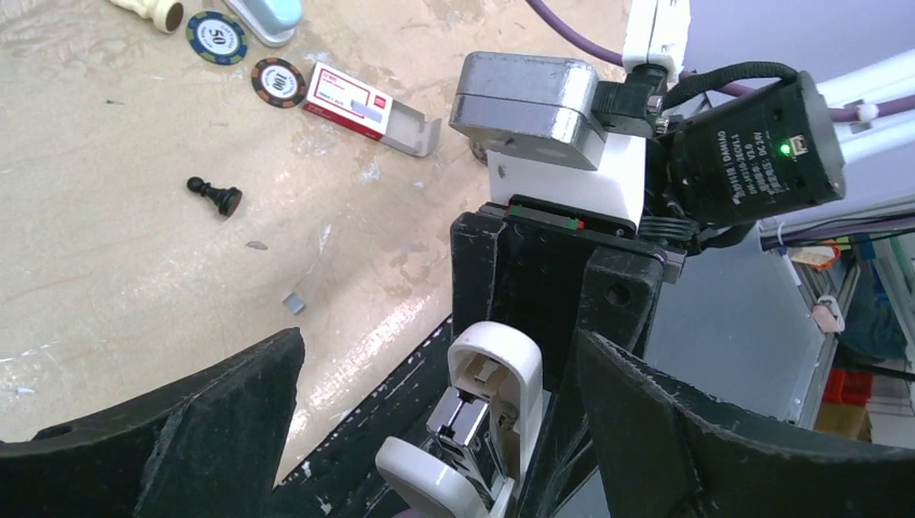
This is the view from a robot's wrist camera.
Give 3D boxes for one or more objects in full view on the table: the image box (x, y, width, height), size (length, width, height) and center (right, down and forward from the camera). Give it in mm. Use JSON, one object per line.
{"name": "black chess pawn", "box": [187, 177, 56, 40], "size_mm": [33, 17, 19], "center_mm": [-165, -45, 316]}
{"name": "red and white box", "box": [303, 63, 138, 93], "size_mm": [117, 42, 16], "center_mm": [-69, -120, 396]}

